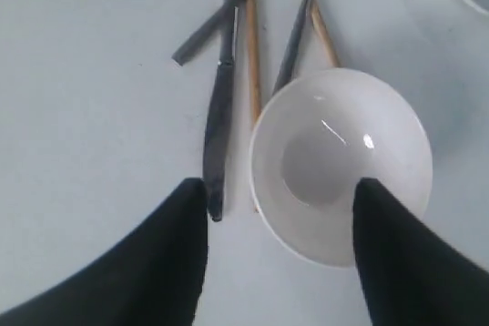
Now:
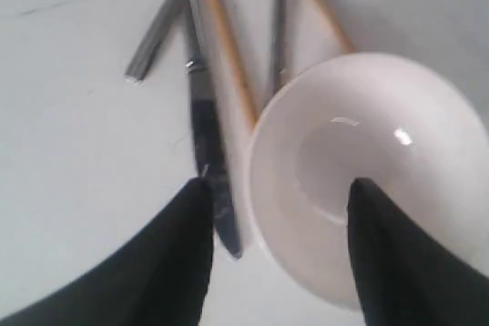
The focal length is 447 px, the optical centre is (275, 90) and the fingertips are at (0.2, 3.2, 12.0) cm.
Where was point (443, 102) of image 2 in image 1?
[402, 114]
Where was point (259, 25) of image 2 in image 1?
[278, 44]
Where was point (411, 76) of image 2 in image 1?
[382, 90]
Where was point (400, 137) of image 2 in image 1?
[366, 141]
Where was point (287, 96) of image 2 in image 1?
[285, 95]
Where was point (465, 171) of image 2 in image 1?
[411, 174]
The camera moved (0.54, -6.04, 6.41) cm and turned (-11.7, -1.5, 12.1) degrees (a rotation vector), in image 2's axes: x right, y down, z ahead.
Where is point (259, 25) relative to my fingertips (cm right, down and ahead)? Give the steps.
Same point in image 1: (278, 44)
Lens distortion: small
With the camera's turn undone = (278, 44) rotated by (11.7, 1.5, -12.1) degrees = (270, -52)
Shift in y = -52 - 25 = -77 px
Pixels from centre = -52 - 90 = -142 px
Depth = (focal length * move down - pixels from centre * move ahead) / shift = (447 * (-6.04) - (-142) * 6.41) / (-77) = (-2699.88 - (-910.22)) / (-77) = -1789.66 / (-77) = 23.2 cm
Right of the camera = (x - centre x) * depth / focal length = (259 - 275) * 23.2 / 447 = -0.8 cm
Down from the camera = (y - centre y) * depth / focal length = (25 - 90) * 23.2 / 447 = -3.4 cm
Offset = (right, down, depth) - fingertips = (-0.8, -3.4, 23.2) - (0.2, 3.2, 12.0) = (-1.0, -6.6, 11.2) cm
Between the fingers? no
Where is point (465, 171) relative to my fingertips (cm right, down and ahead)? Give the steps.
Same point in image 1: (411, 174)
Lens distortion: small
With the camera's turn undone = (411, 174) rotated by (11.7, 1.5, -12.1) degrees = (427, 51)
Shift in y = 51 - 171 = -120 px
Pixels from centre = 51 - 90 = -39 px
Depth = (focal length * move down - pixels from centre * move ahead) / shift = (447 * (-6.04) - (-39) * 6.41) / (-120) = (-2699.88 - (-249.99)) / (-120) = -2449.89 / (-120) = 20.4 cm
Right of the camera = (x - centre x) * depth / focal length = (465 - 275) * 20.4 / 447 = 8.7 cm
Down from the camera = (y - centre y) * depth / focal length = (171 - 90) * 20.4 / 447 = 3.7 cm
Offset = (right, down, depth) - fingertips = (8.7, 3.7, 20.4) - (0.2, 3.2, 12.0) = (8.5, 0.5, 8.4) cm
Between the fingers? no
